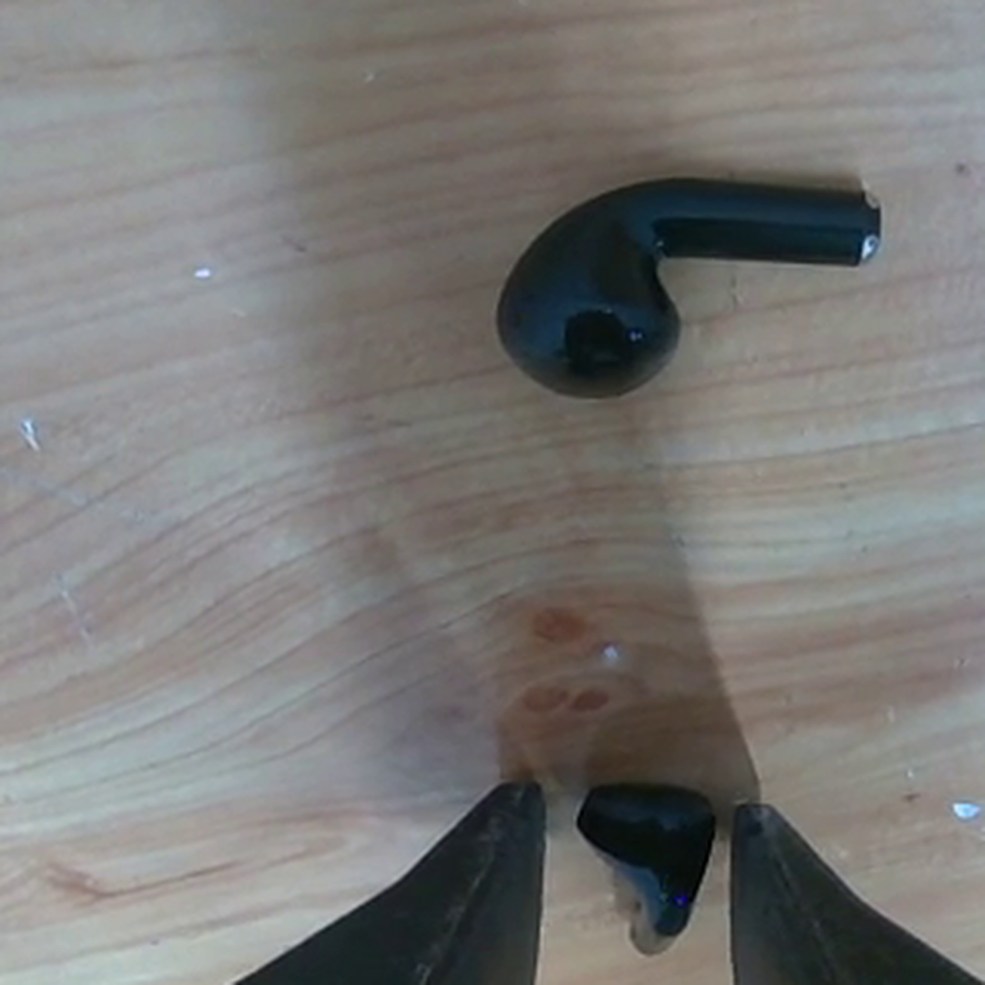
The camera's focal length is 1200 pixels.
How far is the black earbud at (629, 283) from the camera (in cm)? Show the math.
Real span ≈ 2.8 cm
Endpoints: (507, 351), (806, 187)
Apparent span = √((806 − 507)² + (351 − 187)²) = 341 px
Depth = focal length × real span / apparent span = 1200 × 2.8 / 341 = 9.9 cm
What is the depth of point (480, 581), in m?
0.128
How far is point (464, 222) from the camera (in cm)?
10.3
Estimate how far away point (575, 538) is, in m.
0.124
